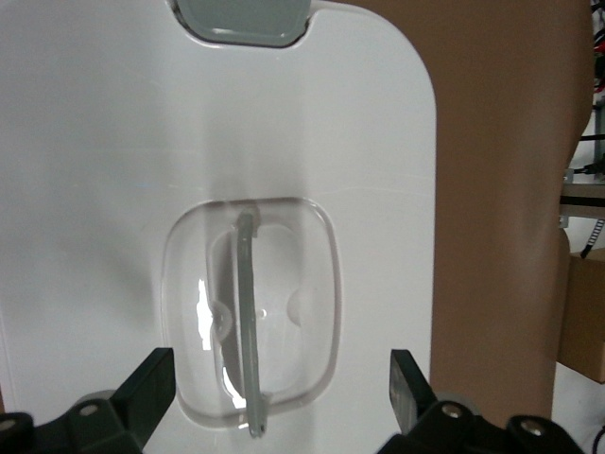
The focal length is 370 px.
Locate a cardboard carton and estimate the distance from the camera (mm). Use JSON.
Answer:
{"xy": [581, 312], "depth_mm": 510}

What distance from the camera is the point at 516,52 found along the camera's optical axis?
0.419m

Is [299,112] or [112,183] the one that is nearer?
[112,183]

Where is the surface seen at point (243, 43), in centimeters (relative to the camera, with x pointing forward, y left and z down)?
(18.7, 3.2, -9.6)

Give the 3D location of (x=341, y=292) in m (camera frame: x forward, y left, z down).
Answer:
(0.245, -0.024, 0.041)

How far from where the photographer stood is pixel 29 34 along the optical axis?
5.93 inches

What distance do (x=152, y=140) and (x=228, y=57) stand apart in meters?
0.057

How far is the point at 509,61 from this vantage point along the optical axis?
0.416m

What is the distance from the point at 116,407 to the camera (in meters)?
0.113

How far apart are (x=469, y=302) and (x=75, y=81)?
0.444m

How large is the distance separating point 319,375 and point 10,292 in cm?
18.2

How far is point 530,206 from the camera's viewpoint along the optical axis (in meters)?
0.455

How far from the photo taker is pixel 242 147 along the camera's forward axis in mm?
202

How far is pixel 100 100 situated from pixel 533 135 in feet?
1.533

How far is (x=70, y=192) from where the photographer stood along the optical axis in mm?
174

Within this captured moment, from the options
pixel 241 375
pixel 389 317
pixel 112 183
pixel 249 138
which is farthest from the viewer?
pixel 389 317

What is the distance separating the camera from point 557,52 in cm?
44.3
